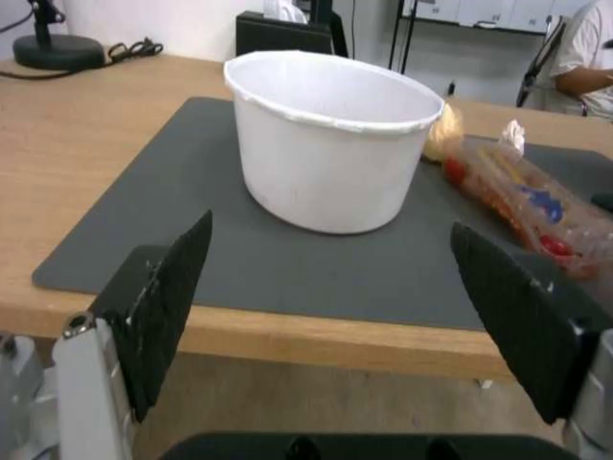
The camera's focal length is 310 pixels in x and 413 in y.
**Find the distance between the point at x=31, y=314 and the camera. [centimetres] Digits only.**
22.1

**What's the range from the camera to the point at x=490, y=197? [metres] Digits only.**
0.362

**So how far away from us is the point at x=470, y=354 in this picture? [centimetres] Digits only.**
23.8

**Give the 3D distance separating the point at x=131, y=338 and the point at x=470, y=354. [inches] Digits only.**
9.5

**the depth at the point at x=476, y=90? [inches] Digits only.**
114.7

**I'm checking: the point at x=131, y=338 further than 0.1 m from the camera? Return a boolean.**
False

